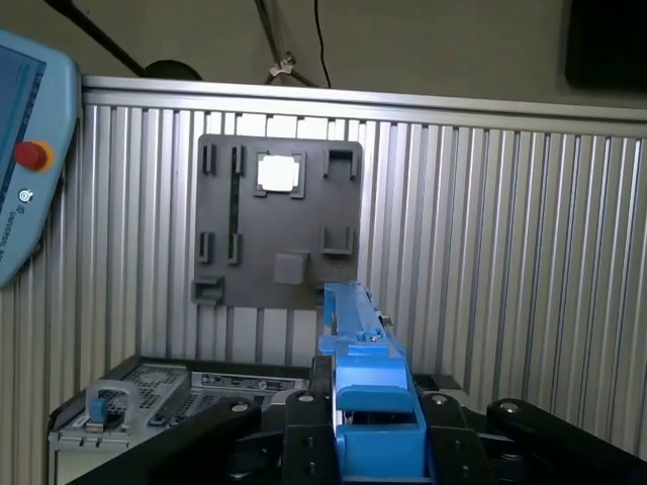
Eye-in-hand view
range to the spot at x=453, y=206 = 51.6 centimeters
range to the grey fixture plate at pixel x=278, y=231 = 50.5 centimeters
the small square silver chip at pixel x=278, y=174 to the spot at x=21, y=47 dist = 32.6 centimeters
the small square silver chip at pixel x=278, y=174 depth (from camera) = 48.9 centimeters
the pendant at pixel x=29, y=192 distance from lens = 46.6 centimeters
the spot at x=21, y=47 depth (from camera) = 45.6 centimeters
